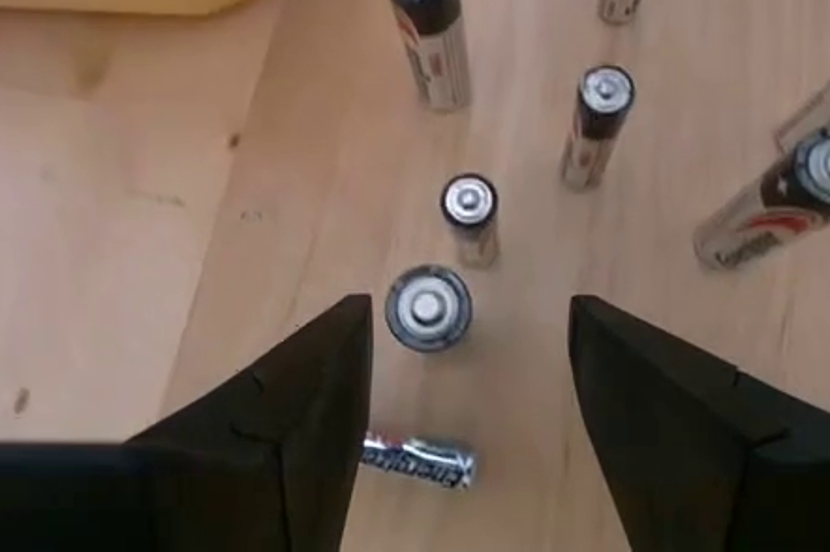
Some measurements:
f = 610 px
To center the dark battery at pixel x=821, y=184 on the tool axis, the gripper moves 52 millimeters to the right and 28 millimeters up.
